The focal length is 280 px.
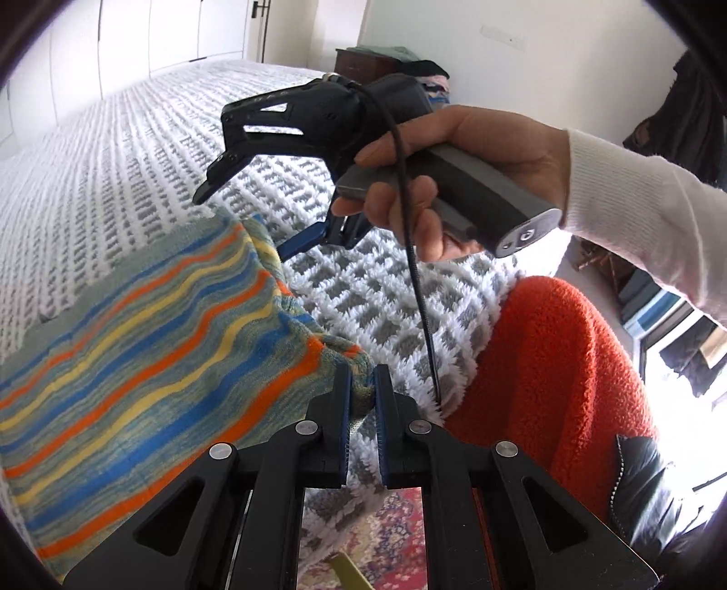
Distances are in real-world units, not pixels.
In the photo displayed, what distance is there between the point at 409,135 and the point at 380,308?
0.128 meters

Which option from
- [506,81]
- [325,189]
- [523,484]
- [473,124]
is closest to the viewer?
[523,484]

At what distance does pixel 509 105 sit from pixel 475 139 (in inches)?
89.60

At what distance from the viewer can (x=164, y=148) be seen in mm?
335

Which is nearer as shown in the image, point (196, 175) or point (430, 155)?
point (430, 155)

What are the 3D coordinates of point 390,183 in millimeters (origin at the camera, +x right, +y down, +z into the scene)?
(16, -60, 136)

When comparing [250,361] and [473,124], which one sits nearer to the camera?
[473,124]

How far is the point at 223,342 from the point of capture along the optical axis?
0.174 meters

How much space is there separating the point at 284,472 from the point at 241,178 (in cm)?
32.3

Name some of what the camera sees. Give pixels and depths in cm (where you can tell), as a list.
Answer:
- dark dresser (377,63): 129.2 cm
- small striped knit garment (150,345): 16.7 cm
- orange fleece-clad leg (545,363)
- patterned rug (386,535)

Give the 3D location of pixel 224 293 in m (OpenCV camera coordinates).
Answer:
(-0.105, -0.004, 0.200)

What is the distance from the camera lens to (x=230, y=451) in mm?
64

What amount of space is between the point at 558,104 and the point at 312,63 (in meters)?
2.472

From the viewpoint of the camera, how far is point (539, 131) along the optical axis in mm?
107

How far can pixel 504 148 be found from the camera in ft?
0.375

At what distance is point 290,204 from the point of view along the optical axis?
0.865 ft

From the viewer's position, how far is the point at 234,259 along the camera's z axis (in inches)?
8.61

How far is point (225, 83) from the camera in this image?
58.4cm
